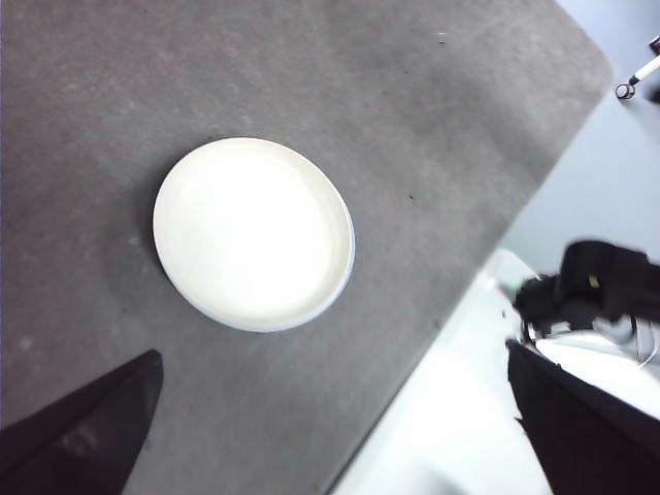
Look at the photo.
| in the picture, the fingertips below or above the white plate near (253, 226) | below |
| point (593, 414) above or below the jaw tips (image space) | below |
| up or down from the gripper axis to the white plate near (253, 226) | down |
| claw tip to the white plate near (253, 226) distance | 0.38 metres |
